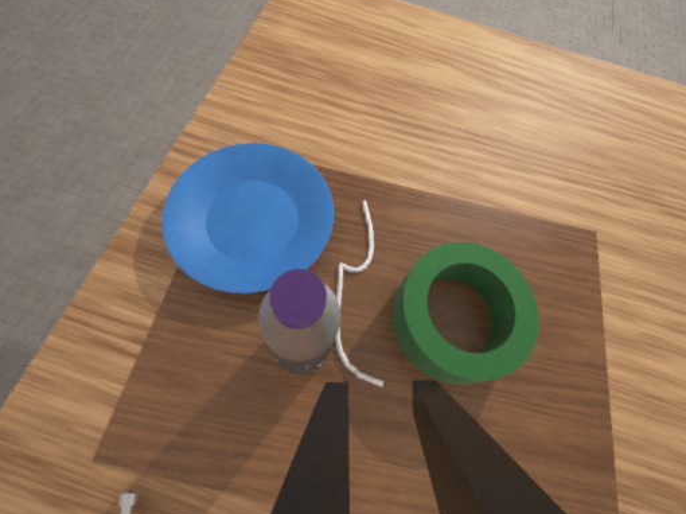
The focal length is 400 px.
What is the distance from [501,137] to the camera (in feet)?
1.51

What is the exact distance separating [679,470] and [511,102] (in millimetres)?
407

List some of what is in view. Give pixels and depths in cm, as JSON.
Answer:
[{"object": "bottle", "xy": [299, 311], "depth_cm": 21.1}, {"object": "plate", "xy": [246, 217], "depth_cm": 39.5}]

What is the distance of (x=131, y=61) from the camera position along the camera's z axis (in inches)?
48.84

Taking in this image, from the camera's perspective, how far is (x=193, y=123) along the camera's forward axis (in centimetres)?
43.5

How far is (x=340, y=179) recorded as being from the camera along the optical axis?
0.42 meters

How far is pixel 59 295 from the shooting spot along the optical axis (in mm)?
980

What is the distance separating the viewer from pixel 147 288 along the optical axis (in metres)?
0.37

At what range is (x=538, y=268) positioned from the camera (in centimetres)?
40.4

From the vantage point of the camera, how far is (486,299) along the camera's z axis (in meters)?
0.38

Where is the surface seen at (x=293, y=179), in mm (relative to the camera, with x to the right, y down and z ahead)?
(-50, -83, 406)

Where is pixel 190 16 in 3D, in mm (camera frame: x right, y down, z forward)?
(-535, -853, 1329)
